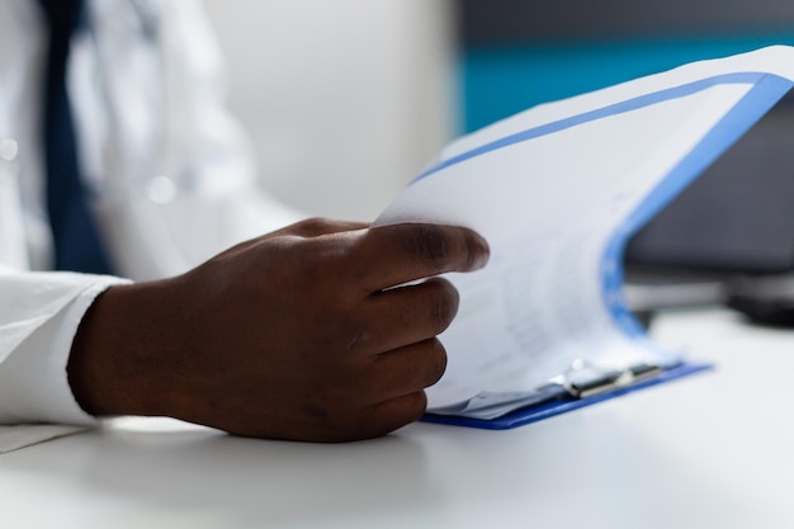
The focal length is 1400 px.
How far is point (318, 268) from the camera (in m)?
0.556
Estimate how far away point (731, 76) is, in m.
0.536
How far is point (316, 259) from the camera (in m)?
0.556
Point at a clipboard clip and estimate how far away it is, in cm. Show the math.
Position in the image: (601, 378)
Edges: (548, 385), (662, 369)
Size in pixels = √((662 - 548)² + (385 - 369)²) = 115 px
Real size ≈ 5.5 cm
Distance from the camera = focal length × real size / size in pixels = 1400 × 5.5 / 115 = 67.0 cm
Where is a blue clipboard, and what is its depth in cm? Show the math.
Position in the image: (566, 402)
Edges: (421, 420), (713, 367)
Size in pixels = √((713 - 421)² + (420 - 367)²) = 297 px
Real size ≈ 13.3 cm
Distance from the camera = focal length × real size / size in pixels = 1400 × 13.3 / 297 = 62.7 cm
